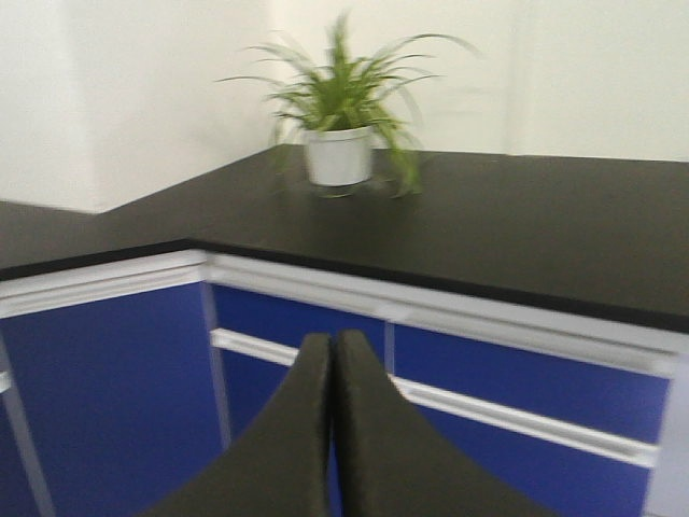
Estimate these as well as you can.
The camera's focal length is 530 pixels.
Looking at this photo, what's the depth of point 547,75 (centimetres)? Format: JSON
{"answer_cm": 129}
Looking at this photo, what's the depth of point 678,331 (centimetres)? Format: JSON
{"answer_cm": 62}
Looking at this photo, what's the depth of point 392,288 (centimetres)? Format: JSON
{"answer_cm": 79}
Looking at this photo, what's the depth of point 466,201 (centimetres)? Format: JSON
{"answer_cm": 101}
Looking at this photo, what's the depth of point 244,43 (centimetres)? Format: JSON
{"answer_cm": 145}
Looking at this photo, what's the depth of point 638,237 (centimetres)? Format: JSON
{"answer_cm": 80}
